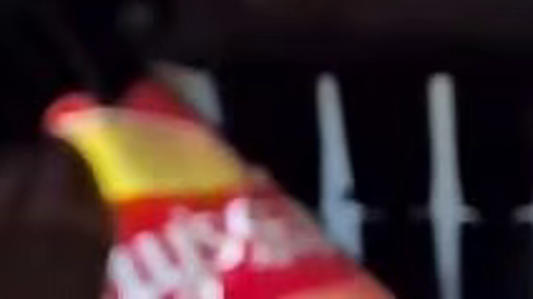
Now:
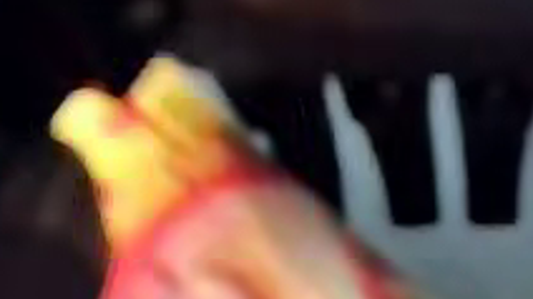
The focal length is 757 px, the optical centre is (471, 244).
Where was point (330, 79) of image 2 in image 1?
on the gripper
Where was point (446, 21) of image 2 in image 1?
on the gripper
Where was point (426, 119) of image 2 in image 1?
on the gripper
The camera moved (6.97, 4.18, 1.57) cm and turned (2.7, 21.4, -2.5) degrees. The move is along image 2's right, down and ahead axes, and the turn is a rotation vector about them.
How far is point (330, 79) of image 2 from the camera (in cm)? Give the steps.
Same point in image 1: it moves with the camera, so can't triangulate
Depth by eye ≈ 8.2 cm
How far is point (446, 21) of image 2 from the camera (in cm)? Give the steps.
Same point in image 1: it moves with the camera, so can't triangulate
Depth by eye ≈ 6.6 cm
